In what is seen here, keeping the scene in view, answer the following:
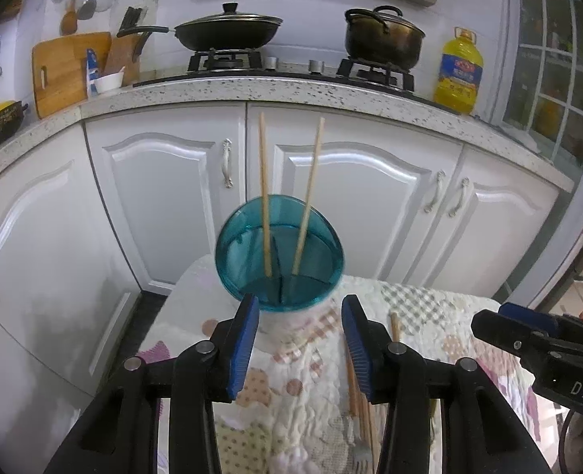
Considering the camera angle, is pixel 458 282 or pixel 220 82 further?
pixel 458 282

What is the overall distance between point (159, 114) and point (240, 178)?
0.745 feet

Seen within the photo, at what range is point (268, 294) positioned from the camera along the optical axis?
228 mm

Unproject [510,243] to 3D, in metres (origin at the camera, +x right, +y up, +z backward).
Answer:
(0.666, -0.015, -0.536)

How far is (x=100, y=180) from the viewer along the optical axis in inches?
20.51

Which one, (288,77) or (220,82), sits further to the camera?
(288,77)

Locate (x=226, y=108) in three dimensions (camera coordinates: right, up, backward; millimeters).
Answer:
(-121, 237, -405)

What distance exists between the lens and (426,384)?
58mm

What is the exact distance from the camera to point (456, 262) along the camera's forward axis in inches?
23.56

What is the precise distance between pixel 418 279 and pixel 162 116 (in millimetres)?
774

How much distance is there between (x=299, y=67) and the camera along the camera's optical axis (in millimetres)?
779

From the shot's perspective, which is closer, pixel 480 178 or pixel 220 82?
pixel 220 82

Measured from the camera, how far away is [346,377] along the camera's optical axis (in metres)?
0.247

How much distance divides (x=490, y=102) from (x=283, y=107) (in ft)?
3.286

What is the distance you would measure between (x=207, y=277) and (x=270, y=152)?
26.4 centimetres

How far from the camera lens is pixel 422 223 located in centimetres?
53.2

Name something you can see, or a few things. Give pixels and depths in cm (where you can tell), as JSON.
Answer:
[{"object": "pot", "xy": [383, 36]}, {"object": "speckled counter", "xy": [262, 88], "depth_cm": 36.2}, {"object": "yellow oil bottle", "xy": [459, 72], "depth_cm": 57.6}, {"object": "teal divided insert", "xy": [278, 257], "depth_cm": 27.7}, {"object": "wok", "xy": [226, 30]}]

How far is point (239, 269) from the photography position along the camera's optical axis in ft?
0.827
